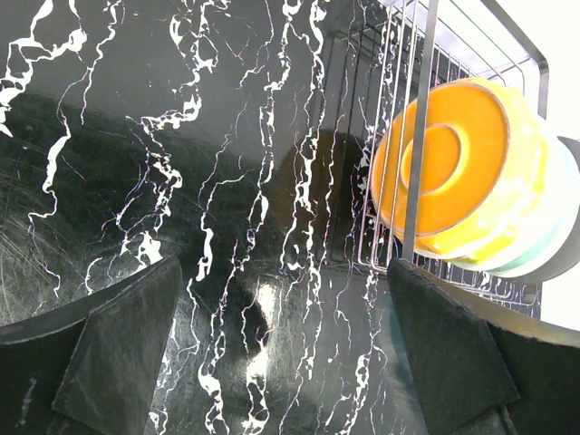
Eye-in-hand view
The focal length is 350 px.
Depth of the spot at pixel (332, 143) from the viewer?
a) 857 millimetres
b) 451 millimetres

b

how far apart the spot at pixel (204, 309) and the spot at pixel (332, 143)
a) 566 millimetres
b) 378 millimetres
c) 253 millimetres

c

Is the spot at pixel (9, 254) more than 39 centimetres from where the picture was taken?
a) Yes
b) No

b

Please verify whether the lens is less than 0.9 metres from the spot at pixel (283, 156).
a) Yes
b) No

a

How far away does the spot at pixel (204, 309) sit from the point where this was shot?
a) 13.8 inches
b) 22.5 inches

a

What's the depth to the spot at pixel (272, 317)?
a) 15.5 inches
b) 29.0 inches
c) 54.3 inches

a

